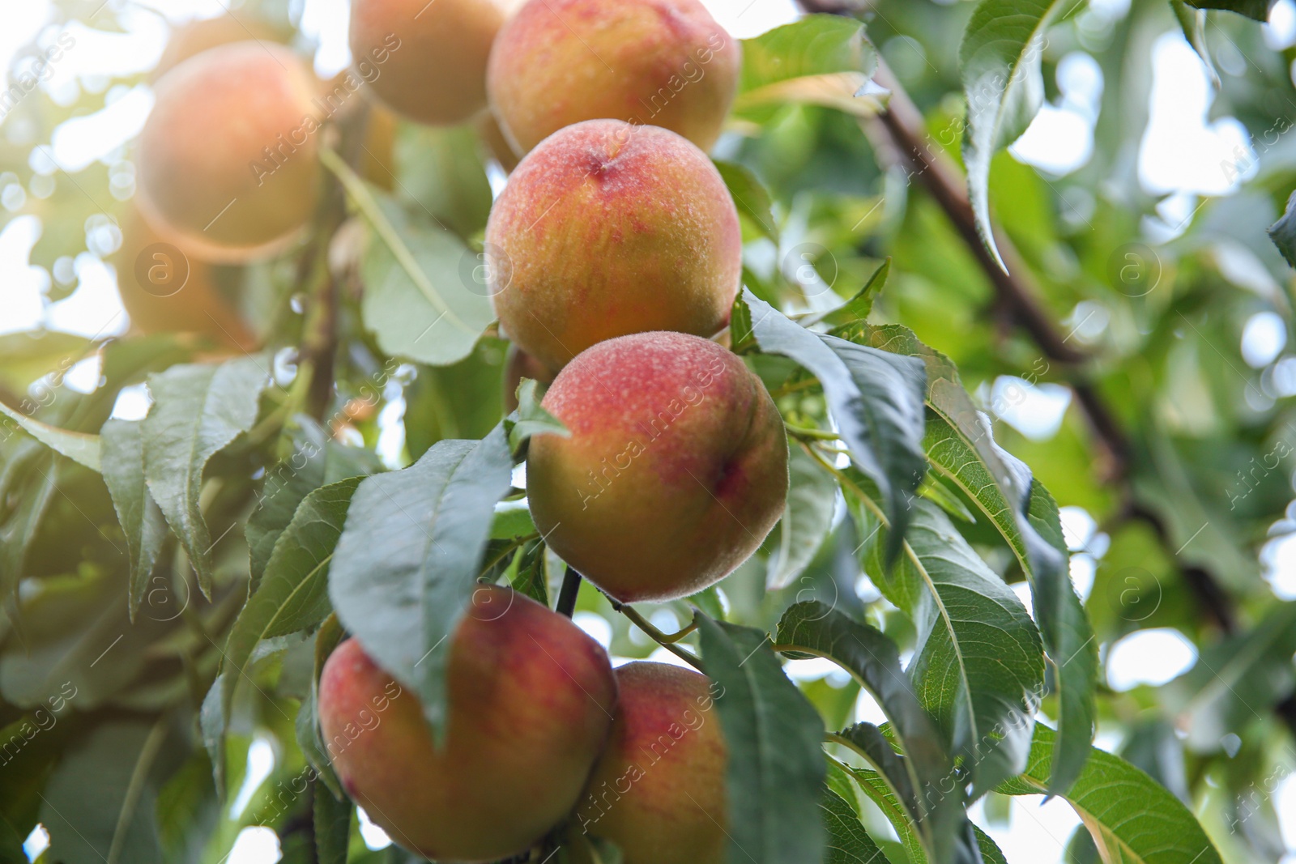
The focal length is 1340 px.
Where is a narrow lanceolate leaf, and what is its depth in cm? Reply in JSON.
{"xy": [1021, 534], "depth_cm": 32.1}
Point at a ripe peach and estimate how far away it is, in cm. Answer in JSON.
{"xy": [658, 466], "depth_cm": 35.6}
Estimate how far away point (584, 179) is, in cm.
39.8
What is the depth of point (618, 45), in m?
0.449
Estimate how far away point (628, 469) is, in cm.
35.4
